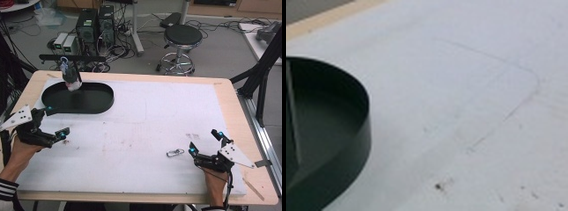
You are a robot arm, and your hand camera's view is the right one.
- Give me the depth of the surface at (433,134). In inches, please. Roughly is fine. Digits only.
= 13
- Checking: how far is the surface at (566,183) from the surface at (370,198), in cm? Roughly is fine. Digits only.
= 12
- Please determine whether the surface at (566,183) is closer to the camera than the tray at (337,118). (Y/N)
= Y
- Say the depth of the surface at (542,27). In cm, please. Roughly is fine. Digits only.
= 48
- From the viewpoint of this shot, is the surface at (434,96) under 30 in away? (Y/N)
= Y
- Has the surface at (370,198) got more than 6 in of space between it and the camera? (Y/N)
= Y
